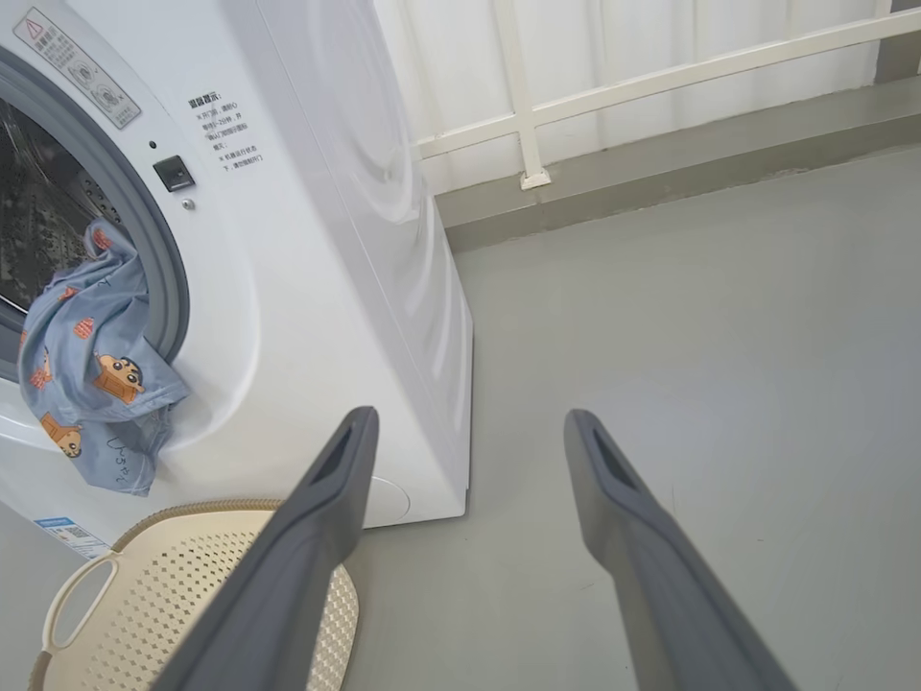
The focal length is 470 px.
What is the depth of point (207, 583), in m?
0.56
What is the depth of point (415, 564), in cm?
50.3
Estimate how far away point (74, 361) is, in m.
0.39
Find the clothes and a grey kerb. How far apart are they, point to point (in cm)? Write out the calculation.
Clothes: pixel (92, 374), depth ≈ 40.4 cm
Grey kerb: pixel (705, 163), depth ≈ 87.6 cm
Offset across the image ≈ 87.3 cm
Depth offset = 87.6 - 40.4 = 47.2 cm
Distance = √(offset across the image² + depth offset²) = √(87.3² + 47.2²) = 99.2 cm
